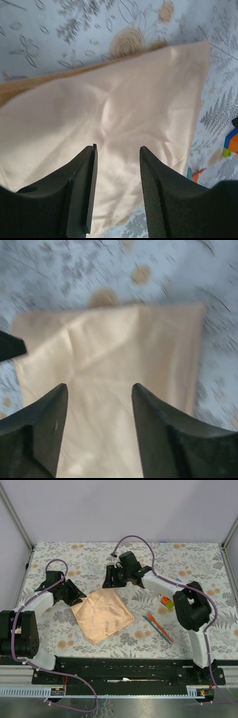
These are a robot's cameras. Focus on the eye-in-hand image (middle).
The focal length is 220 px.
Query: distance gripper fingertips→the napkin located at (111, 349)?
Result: 104 mm from the fingertips.
